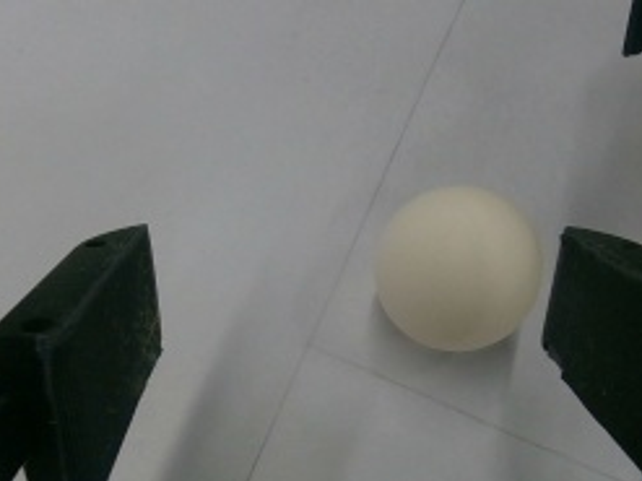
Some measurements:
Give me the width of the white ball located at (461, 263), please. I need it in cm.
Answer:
around 3.7 centimetres
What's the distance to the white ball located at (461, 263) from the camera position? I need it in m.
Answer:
around 0.121 metres
